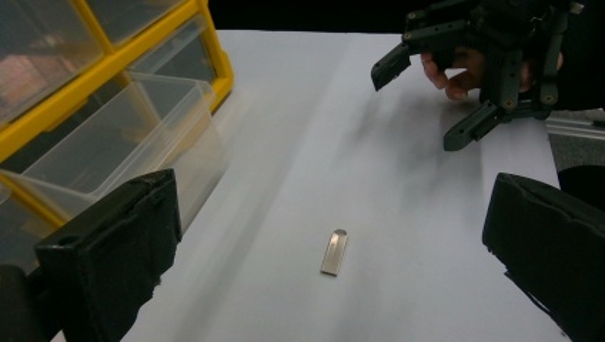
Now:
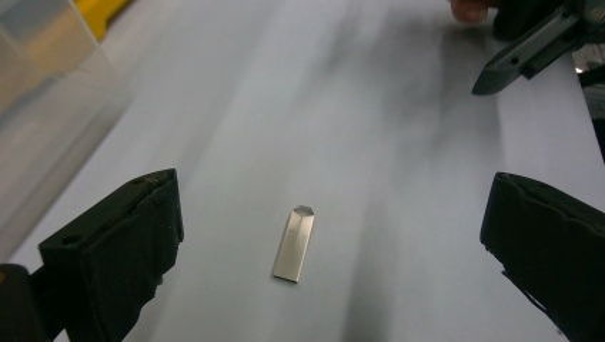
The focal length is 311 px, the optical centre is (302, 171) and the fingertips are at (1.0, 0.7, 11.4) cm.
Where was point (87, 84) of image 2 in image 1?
[200, 156]
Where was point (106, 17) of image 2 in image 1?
[212, 110]
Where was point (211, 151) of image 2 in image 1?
[280, 197]
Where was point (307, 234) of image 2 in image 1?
[343, 246]
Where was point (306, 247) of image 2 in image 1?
[342, 254]
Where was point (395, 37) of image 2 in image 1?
[407, 112]
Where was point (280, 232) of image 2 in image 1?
[325, 245]
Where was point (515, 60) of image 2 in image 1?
[462, 130]
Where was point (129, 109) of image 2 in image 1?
[226, 170]
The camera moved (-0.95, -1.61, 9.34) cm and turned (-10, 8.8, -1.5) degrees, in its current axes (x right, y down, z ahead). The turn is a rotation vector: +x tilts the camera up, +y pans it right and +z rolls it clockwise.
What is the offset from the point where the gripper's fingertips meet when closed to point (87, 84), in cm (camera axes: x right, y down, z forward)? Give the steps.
Match in image 1: (200, 156)
Lens distortion: small
With the camera's turn undone = (200, 156) rotated by (10, -8.8, 1.5) degrees = (141, 94)
Shift in x = 141 − 87 = 54 px
Pixels from centre = 141 − 302 = -161 px
Depth = (focal length × move right − pixels from centre × move ahead) / shift = (311 × (-0.95) − (-161) × 9.34) / 54 = (-295.45 − (-1503.74)) / 54 = 1208.29 / 54 = 22.4 cm
Right of the camera ≈ -15.6 cm
Down from the camera ≈ -6.4 cm
From the fingertips = (right, down, depth) − fingertips = (-15.6, -6.4, 22.4) − (1.0, 0.7, 11.4) = (-16.6, -7.1, 11.0) cm
Between the fingers? no
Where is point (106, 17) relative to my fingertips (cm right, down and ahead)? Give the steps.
Match in image 1: (212, 110)
Lens distortion: small
With the camera's turn undone = (212, 110) rotated by (10, -8.8, 1.5) degrees = (153, 42)
Shift in x = 153 − 106 = 47 px
Pixels from centre = 153 − 302 = -149 px
Depth = (focal length × move right − pixels from centre × move ahead) / shift = (311 × (-0.95) − (-149) × 9.34) / 47 = (-295.45 − (-1391.66)) / 47 = 1096.21 / 47 = 23.3 cm
Right of the camera ≈ -14.9 cm
Down from the camera ≈ -11.7 cm
From the fingertips = (right, down, depth) − fingertips = (-14.9, -11.7, 23.3) − (1.0, 0.7, 11.4) = (-15.9, -12.4, 11.9) cm
Between the fingers? no
